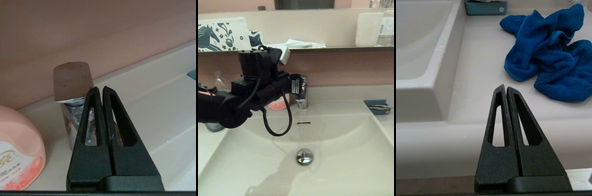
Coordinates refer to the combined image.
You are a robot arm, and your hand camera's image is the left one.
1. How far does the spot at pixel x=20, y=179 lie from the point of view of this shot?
237 millimetres.
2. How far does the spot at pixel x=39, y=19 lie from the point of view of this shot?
222 millimetres.
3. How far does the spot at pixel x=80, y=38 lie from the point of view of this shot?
272 millimetres.
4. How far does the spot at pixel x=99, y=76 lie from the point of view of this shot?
335 millimetres.
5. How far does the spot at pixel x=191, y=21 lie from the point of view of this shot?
389 millimetres.
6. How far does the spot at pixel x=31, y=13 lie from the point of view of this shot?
213 millimetres.
